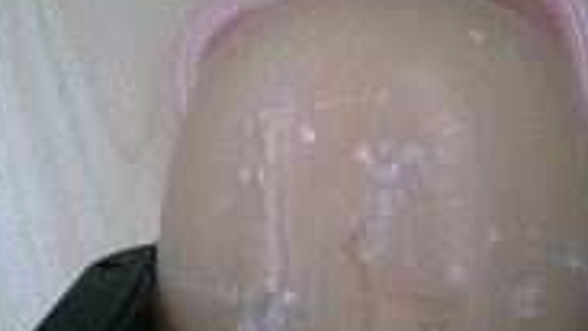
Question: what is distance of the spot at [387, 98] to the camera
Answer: 0.071 m.

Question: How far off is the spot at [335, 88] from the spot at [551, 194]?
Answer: 0.025 m.

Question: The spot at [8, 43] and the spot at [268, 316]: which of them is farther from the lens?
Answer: The spot at [8, 43].

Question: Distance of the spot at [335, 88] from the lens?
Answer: 0.072 m.

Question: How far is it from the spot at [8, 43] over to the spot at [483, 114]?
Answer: 0.140 m.

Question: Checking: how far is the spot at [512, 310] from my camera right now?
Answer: 0.068 m.

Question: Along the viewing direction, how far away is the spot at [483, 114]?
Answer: 0.071 m.

